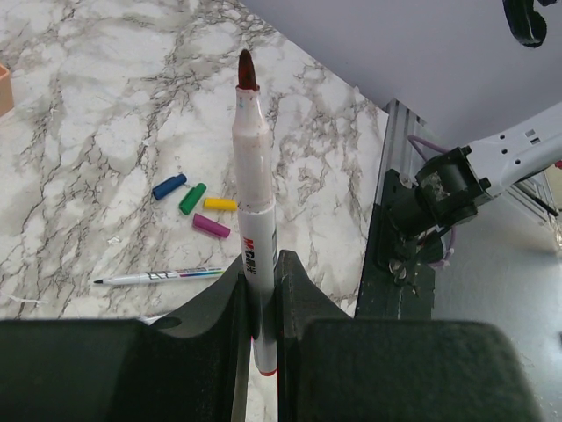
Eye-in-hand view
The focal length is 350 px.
Input: Locate a white pen and estimate the distance from the camera (mm). If it isn't there, say "null".
Output: (x=250, y=202), 82 mm
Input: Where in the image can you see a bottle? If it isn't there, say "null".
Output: null
Input: What's the distance from my viewpoint to the spot at (x=248, y=195), in mm? Tell me briefly.
Output: Roughly 81 mm.
